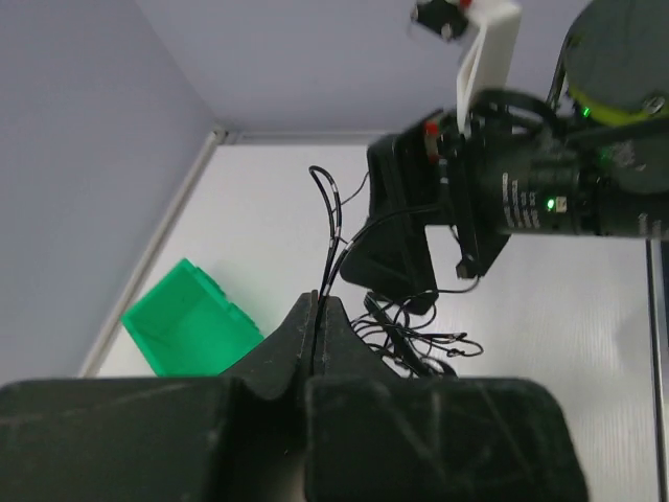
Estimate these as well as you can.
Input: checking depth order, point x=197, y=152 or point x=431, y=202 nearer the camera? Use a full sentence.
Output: In the comparison between point x=197, y=152 and point x=431, y=202, the closer to the camera is point x=431, y=202.
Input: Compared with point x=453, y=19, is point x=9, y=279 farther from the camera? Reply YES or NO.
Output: YES
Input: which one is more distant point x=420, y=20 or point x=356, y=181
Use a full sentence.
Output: Of point x=420, y=20 and point x=356, y=181, the one sitting further away is point x=356, y=181.
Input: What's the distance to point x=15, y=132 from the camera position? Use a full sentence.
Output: Point x=15, y=132 sits 51.3 centimetres from the camera.
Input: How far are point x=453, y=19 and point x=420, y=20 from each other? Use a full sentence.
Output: The distance of point x=453, y=19 from point x=420, y=20 is about 1.6 centimetres.
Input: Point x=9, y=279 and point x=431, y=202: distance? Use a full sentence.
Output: Measured in 3D, the distance from point x=9, y=279 to point x=431, y=202 is 57.3 centimetres.
